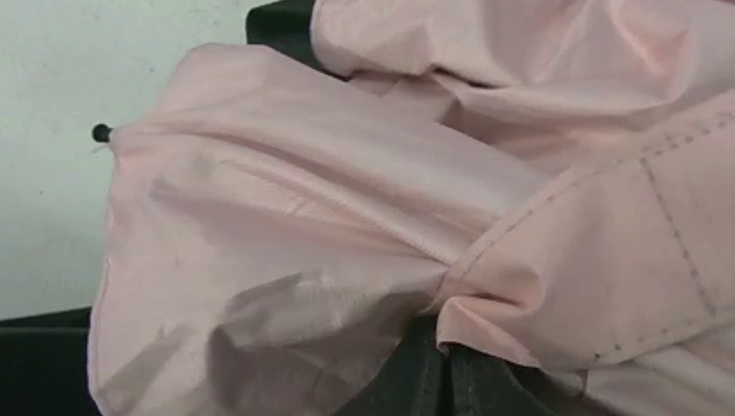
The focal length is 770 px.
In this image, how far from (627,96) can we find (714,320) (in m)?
0.046

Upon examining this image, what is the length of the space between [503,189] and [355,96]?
3.8cm

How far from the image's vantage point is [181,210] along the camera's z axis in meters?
0.159

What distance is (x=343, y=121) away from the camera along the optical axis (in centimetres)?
15.6

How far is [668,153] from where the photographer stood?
13.2 cm

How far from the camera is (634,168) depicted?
134 millimetres

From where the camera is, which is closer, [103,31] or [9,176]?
[103,31]

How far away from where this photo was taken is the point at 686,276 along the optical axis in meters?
0.129

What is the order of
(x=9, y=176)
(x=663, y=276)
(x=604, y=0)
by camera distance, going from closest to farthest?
(x=663, y=276) < (x=604, y=0) < (x=9, y=176)

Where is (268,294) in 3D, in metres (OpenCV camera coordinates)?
(-0.018, 0.016, 0.147)

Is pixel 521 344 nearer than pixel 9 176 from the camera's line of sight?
Yes

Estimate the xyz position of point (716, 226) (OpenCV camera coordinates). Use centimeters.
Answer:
(6.1, 0.3, 12.8)

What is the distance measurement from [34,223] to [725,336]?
24.9 cm

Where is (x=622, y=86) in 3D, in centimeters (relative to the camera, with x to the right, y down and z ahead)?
(5.0, -2.4, 14.8)

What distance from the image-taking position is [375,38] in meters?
0.165

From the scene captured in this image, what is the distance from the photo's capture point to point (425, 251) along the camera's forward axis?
0.146 metres

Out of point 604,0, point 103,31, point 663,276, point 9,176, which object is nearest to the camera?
point 663,276

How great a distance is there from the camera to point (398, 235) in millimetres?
148

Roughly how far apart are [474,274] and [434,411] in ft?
0.151

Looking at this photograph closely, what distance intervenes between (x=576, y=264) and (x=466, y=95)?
0.044 meters

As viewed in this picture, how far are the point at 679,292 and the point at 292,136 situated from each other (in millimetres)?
80

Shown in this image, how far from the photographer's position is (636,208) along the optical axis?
0.435 feet
